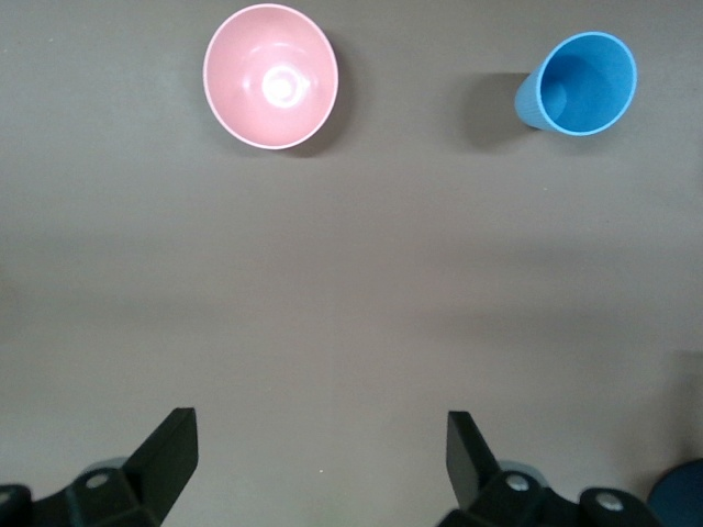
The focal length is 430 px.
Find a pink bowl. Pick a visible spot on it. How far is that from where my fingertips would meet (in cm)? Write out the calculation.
Where the fingertips would meet: at (326, 419), depth ≈ 16.4 cm
Pink bowl: at (269, 70), depth ≈ 46.8 cm
Forward = object depth - fingertip depth = 46.8 - 16.4 = 30.4 cm
Right of the fingertips ≈ -8.3 cm
Down from the fingertips ≈ -27.5 cm
Straight-line distance = √(forward² + right² + down²) = √(30.4² + (-8.3)² + (-27.5)²) = 41.8 cm
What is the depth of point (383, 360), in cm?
54.5
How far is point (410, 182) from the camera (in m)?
0.491
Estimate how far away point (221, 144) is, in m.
0.494
